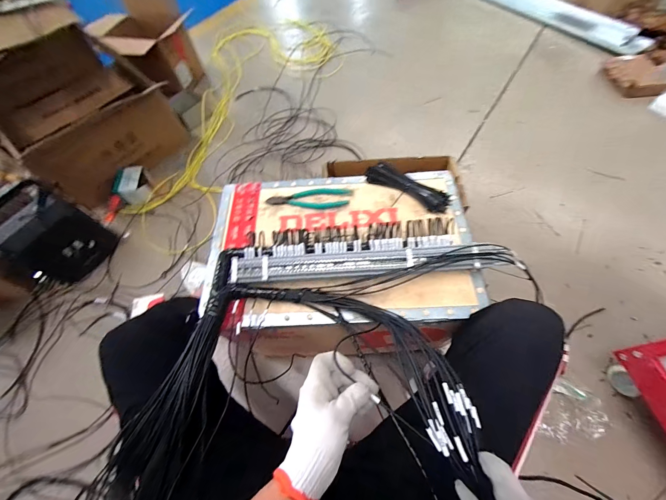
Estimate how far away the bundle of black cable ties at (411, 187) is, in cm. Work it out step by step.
Opposite edges: (367, 168), (447, 206)
Real size across the view: about 18.6 cm
Apparent size = sqrt((447 - 367)^2 + (206 - 168)^2) = 89 px
Focal length: about 280 px
Depth = focal length * real size / apparent size = 280 * 18.6 / 89 = 58.5 cm
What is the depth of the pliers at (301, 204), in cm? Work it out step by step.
Opposite edges: (265, 200), (349, 201)
Real size across the view: about 17.9 cm
Apparent size = sqrt((349 - 265)^2 + (201 - 200)^2) = 84 px
Depth = focal length * real size / apparent size = 280 * 17.9 / 84 = 59.7 cm
